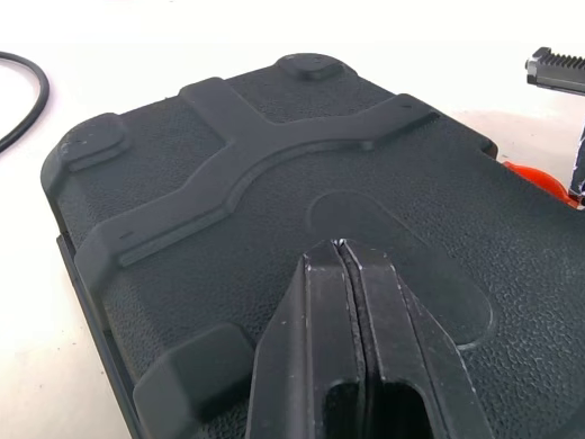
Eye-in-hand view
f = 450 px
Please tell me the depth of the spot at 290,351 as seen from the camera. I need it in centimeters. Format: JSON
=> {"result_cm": 6.2}
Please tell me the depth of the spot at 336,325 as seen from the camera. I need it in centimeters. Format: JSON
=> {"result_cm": 6.4}
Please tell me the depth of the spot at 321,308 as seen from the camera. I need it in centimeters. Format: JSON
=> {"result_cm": 6.7}
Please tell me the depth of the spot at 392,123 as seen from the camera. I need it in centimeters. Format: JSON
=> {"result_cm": 16.3}
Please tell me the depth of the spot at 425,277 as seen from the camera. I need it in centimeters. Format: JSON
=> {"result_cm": 11.3}
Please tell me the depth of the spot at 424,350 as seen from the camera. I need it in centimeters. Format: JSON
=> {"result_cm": 6.2}
